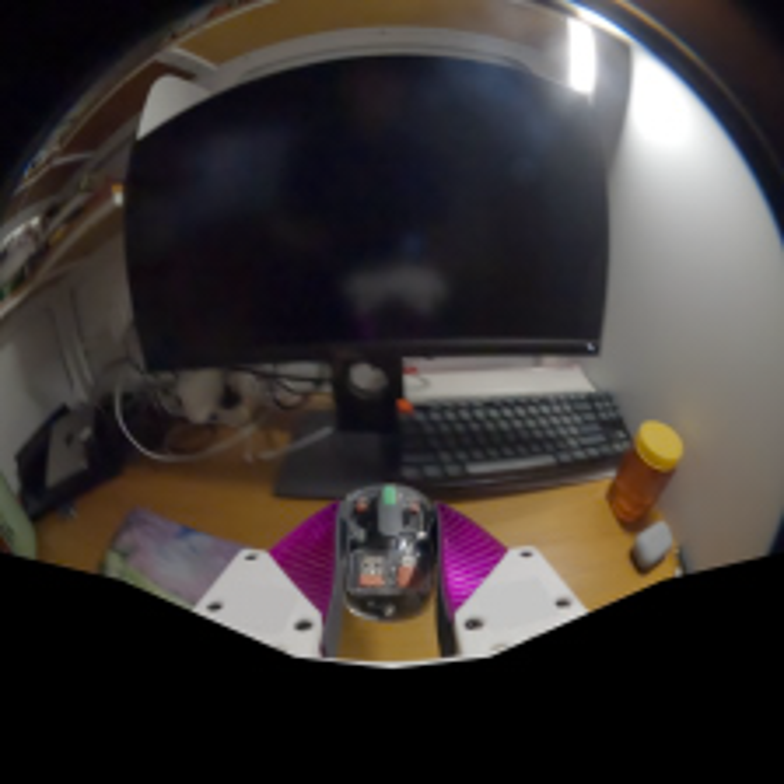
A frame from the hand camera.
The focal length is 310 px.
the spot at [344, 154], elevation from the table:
14.9 in.
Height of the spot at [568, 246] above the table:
11.6 in.
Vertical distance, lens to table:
12.2 in.
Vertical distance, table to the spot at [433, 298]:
9.3 in.
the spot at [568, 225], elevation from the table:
12.6 in.
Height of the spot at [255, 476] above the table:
0.0 in.
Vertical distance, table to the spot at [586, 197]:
14.0 in.
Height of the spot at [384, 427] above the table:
0.9 in.
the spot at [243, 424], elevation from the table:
0.0 in.
